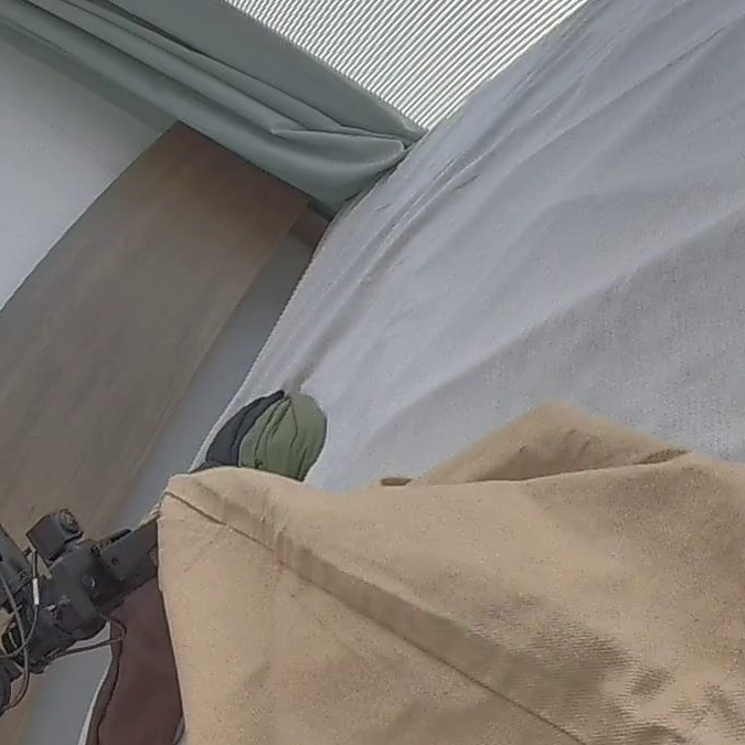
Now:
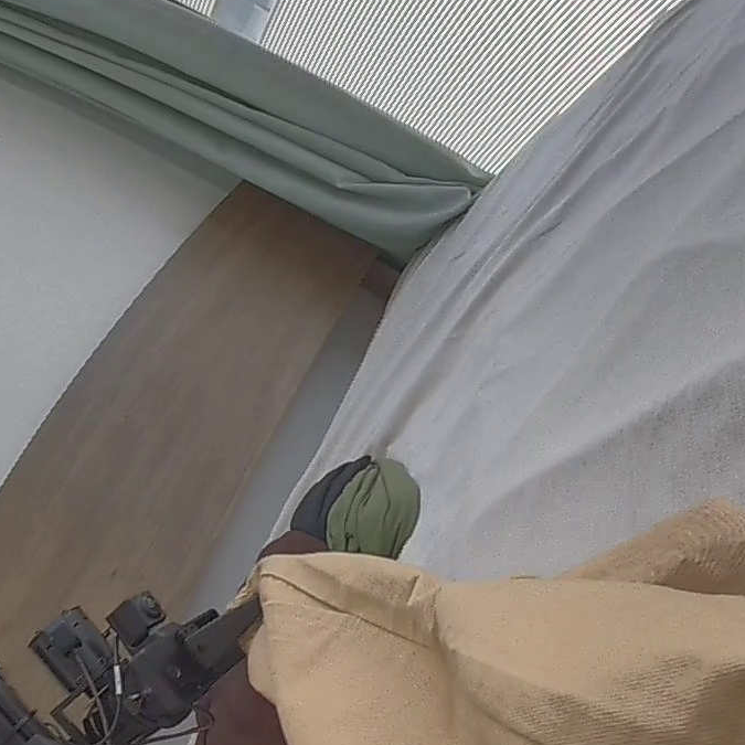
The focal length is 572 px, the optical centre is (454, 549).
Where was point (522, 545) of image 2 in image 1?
[406, 458]
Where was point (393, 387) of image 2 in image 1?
[312, 329]
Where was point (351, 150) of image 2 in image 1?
[289, 97]
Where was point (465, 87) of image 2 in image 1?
[406, 42]
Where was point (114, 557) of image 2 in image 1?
[33, 493]
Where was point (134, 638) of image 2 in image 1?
[52, 553]
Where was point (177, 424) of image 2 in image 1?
[99, 362]
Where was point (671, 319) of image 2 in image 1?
[550, 261]
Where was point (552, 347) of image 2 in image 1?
[452, 288]
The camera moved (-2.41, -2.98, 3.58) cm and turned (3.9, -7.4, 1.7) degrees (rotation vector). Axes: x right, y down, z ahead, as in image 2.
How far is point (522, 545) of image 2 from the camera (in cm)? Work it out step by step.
Same point in image 1: (406, 458)
Lens distortion: small
Without the rotation = (406, 458) rotated by (-3.9, 7.4, -1.7) degrees = (478, 498)
Disparity in y = 498 - 545 = -47 px
Pixels from centre = 498 - 549 = -51 px
Depth = (focal length · move down - pixels from centre · move ahead) / disparity = (572 · (-2.98) - (-51) · 3.58) / (-47) = (-1704.56 - (-182.58)) / (-47) = -1521.98 / (-47) = 32.4 cm
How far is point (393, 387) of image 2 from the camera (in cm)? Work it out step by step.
Same point in image 1: (312, 329)
Lens distortion: too large to triangulate
Estimated depth ≈ 76.9 cm
